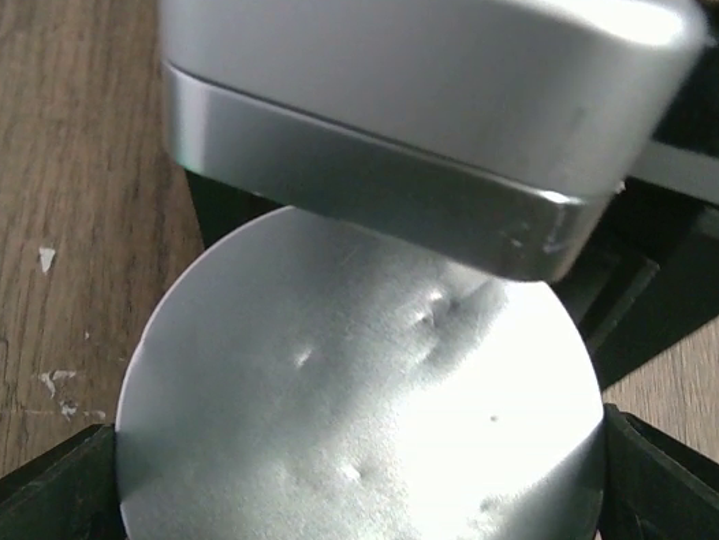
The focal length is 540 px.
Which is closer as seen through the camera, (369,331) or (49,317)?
(369,331)

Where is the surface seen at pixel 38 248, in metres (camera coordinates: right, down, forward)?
(-0.099, -0.007, 0.164)

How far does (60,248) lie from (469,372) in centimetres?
13.6

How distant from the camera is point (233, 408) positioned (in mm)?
87

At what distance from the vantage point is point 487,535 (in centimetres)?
8.3

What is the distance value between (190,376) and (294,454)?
0.021m

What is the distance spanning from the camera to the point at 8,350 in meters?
0.159

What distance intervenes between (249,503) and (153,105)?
0.135 metres

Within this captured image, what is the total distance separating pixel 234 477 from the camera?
0.084 metres

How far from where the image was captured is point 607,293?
112 millimetres

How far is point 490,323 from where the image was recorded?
0.090 metres

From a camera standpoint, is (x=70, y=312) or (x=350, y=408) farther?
(x=70, y=312)

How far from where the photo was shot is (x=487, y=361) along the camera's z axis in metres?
0.089

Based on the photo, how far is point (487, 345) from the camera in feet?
0.293

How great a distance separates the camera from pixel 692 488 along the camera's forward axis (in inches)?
2.55

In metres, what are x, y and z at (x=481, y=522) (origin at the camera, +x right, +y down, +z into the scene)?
(0.019, 0.039, 0.083)

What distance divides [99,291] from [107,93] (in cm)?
6.5

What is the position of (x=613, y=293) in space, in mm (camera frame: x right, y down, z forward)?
(52, 5, 110)

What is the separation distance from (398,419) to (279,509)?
2.3 cm

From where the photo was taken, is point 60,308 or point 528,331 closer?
point 528,331

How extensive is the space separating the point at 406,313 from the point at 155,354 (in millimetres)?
43
